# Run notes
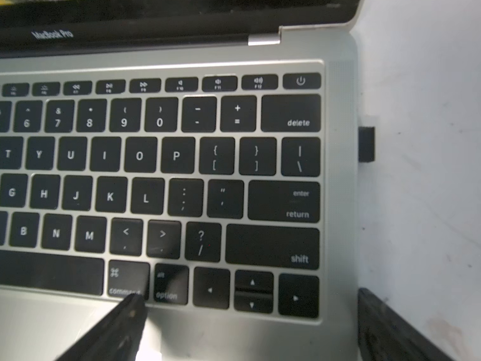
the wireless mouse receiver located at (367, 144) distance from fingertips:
86 mm.
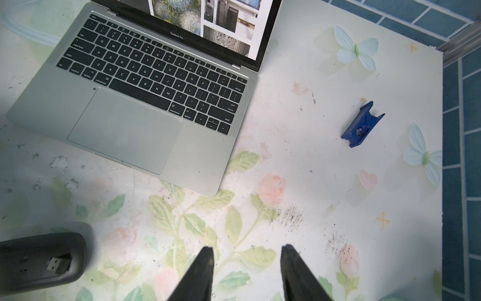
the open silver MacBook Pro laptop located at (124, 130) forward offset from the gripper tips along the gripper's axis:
182 mm.
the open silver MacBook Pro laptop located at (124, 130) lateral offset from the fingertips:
182 mm left.
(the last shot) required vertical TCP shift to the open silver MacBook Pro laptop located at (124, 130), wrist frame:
4 mm up.
